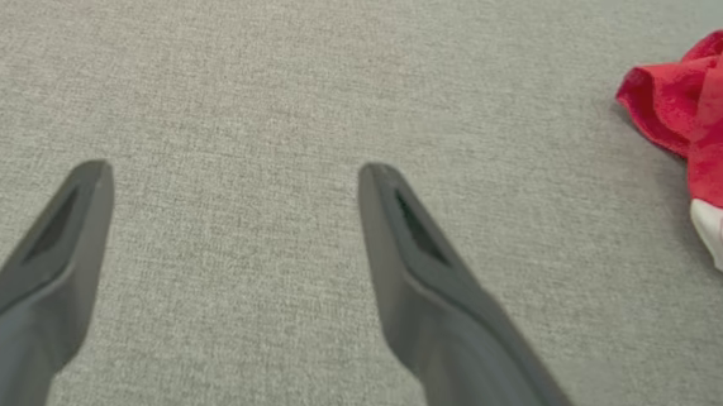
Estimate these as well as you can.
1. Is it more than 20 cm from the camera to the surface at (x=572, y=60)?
Yes
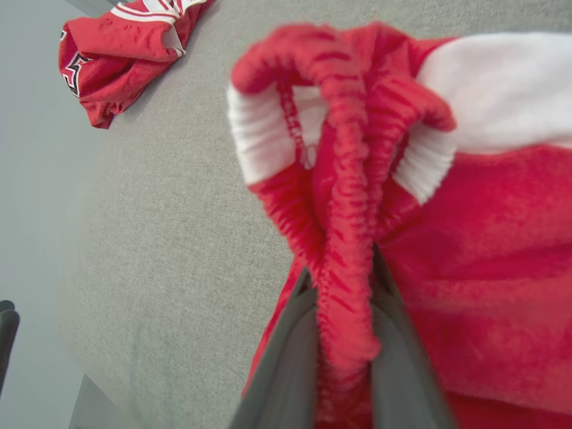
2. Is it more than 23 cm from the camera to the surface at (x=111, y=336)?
Yes
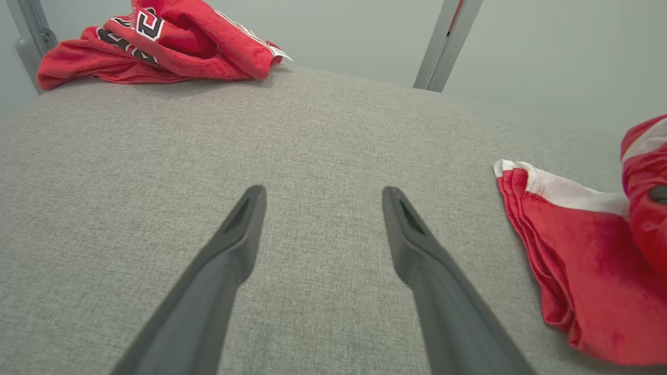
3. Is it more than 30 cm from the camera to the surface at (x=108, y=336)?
No
